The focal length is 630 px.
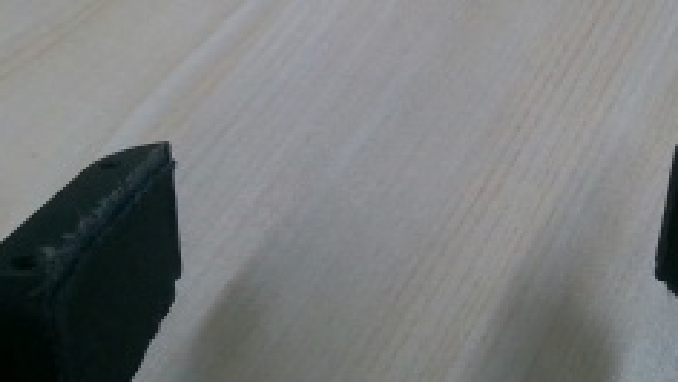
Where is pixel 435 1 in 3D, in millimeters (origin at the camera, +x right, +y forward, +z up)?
(23, 147, 46)

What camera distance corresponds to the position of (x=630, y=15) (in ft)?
0.47

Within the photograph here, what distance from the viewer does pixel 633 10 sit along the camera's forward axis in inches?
5.67

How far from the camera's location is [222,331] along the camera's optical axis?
0.12 metres

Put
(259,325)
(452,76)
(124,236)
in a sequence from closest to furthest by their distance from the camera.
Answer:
(124,236) < (259,325) < (452,76)

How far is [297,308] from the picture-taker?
0.12m

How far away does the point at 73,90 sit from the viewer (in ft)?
0.46

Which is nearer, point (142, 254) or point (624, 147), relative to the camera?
point (142, 254)

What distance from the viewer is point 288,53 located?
0.14m

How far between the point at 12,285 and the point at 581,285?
0.10 meters

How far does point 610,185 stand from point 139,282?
0.09m

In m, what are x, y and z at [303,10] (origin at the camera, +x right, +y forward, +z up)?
(-0.009, 0.147, 0.043)

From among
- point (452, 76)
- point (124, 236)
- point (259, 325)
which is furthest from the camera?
point (452, 76)

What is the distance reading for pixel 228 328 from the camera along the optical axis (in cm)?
11.7

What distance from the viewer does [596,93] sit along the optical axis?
5.30 inches

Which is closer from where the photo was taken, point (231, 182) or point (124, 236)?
point (124, 236)

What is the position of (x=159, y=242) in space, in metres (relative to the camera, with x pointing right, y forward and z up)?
(-0.026, 0.091, -0.007)

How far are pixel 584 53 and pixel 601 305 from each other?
59 millimetres

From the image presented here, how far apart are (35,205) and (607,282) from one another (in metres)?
0.11

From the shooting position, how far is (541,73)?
137 mm

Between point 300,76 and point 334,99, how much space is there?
1.0 centimetres

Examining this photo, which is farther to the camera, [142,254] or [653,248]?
[653,248]

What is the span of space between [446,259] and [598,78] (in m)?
0.06
